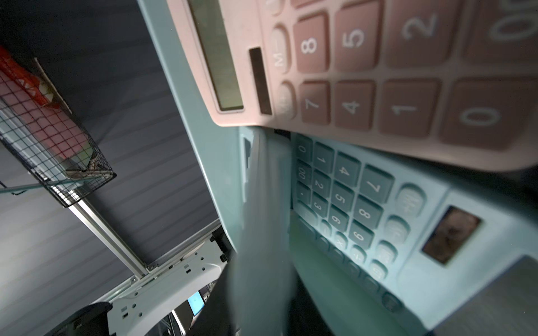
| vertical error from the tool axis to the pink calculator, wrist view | 0.084 m up |
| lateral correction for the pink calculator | right |
